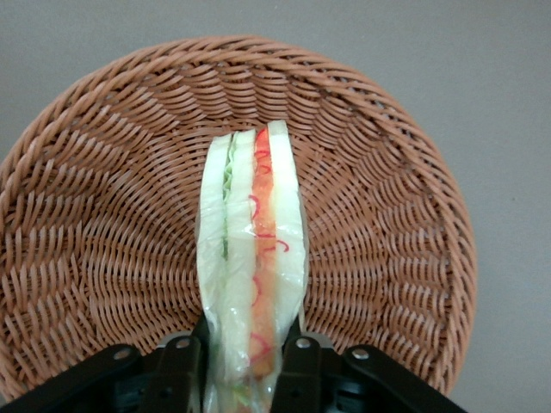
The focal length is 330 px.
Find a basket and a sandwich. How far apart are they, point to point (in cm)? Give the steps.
Basket: at (103, 215), depth ≈ 23.4 cm
Sandwich: at (251, 258), depth ≈ 14.1 cm
Offset across the image ≈ 11.3 cm
Depth offset = 23.4 - 14.1 = 9.3 cm
Distance = √(offset across the image² + depth offset²) = √(11.3² + 9.3²) = 14.6 cm
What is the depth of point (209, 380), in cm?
12.3
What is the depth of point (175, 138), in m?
0.227
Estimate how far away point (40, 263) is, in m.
0.214
